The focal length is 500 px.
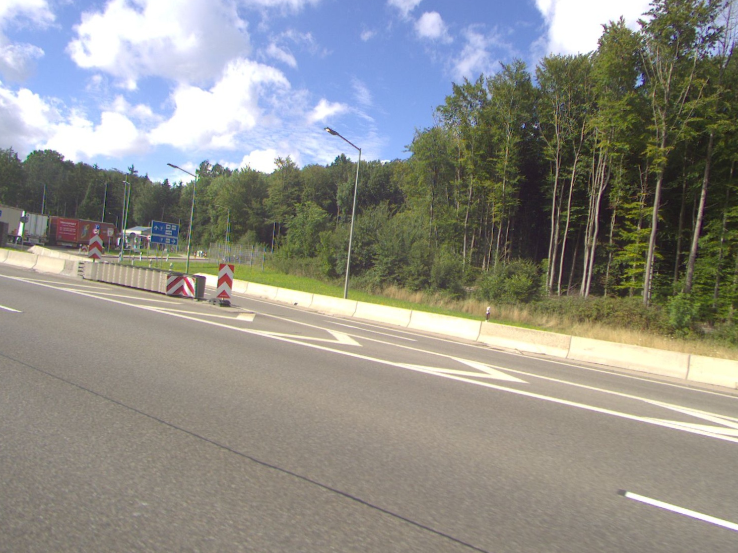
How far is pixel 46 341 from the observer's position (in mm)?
8207

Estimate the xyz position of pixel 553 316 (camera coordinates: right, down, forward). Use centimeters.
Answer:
(1200, 250, 3148)

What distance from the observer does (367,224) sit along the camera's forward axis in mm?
45933

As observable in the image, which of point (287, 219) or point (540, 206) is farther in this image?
point (540, 206)

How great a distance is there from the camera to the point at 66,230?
229ft

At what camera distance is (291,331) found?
13.9 meters

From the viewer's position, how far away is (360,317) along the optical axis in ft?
75.5

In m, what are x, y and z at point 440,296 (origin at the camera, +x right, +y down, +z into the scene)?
(5.53, 1.50, 37.94)

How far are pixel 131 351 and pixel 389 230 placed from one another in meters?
34.3

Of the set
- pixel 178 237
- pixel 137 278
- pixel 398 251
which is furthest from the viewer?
pixel 178 237

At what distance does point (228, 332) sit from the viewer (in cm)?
1190

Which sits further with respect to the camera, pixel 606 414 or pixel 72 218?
pixel 72 218

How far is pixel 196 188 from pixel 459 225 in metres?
37.1

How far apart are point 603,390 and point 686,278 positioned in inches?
2104

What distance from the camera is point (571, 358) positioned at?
1582cm

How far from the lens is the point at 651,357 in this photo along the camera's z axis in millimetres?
14333

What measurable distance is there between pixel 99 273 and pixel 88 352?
697 inches

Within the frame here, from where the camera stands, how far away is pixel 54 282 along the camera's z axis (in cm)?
2104

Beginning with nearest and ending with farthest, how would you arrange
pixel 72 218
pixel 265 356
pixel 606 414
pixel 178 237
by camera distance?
pixel 606 414 → pixel 265 356 → pixel 178 237 → pixel 72 218

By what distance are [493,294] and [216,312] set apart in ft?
77.8

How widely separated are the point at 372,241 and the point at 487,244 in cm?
2855

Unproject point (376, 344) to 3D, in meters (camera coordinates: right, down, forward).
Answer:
(0.22, 1.76, 13.33)

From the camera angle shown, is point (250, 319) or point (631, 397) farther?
point (250, 319)
